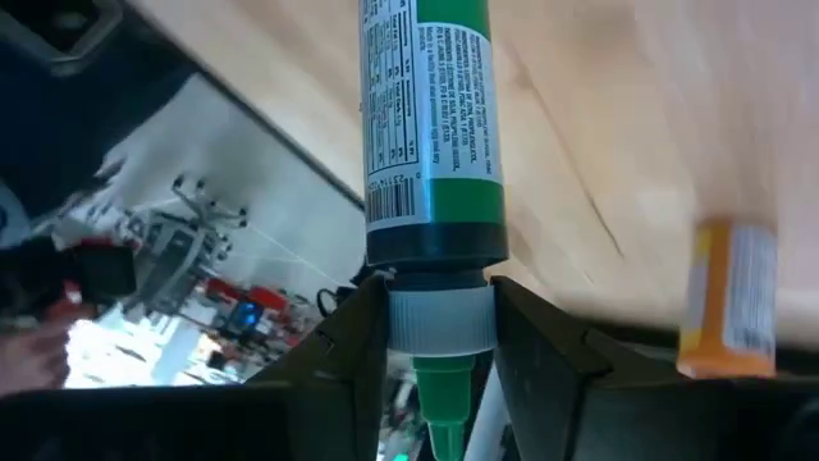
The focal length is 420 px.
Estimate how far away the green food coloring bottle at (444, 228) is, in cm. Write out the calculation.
True size ~ 3.2 cm
Edges: (367, 231), (506, 227)
Size in pixels = sqrt((506 - 367)**2 + (231 - 227)**2) = 139 px
Distance = focal length * true size / size in pixels = 420 * 3.2 / 139 = 9.7 cm
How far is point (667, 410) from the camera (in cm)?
4.7
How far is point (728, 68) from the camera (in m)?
0.142
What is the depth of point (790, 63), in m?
0.134
